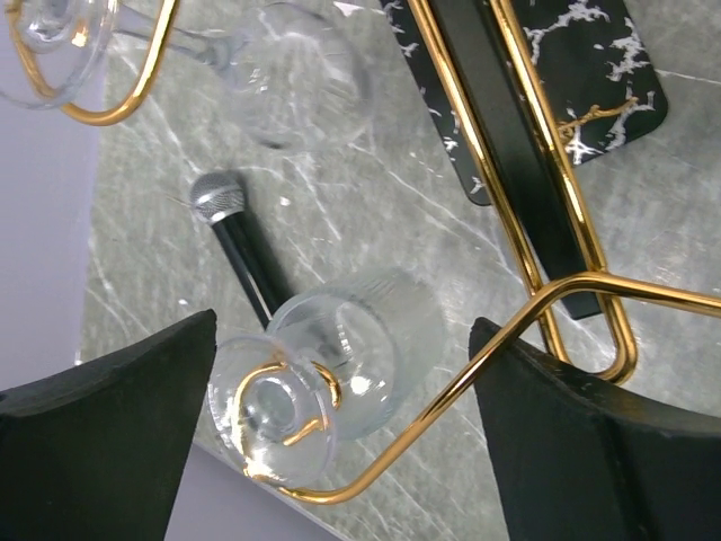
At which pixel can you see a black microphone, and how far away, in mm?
(242, 255), 421 mm

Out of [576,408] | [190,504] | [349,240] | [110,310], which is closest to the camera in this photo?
[576,408]

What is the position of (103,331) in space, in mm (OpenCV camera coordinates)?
(-342, 78, 584)

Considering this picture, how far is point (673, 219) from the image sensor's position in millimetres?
305

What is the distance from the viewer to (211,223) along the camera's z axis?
1.381 feet

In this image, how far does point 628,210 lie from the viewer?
315 millimetres

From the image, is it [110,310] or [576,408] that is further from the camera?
[110,310]

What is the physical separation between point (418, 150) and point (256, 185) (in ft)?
0.556

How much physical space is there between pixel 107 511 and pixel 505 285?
324mm

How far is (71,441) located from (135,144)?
501 mm

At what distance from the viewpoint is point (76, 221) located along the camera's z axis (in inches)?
21.49

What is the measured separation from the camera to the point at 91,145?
0.522 metres

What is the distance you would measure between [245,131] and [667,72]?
35.0cm

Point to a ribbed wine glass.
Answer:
(338, 371)

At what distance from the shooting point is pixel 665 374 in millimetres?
325

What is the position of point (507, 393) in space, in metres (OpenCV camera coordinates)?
(0.037, 0.030, 0.110)

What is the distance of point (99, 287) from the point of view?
22.47 inches

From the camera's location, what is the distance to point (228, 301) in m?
0.484

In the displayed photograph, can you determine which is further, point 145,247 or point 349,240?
point 145,247
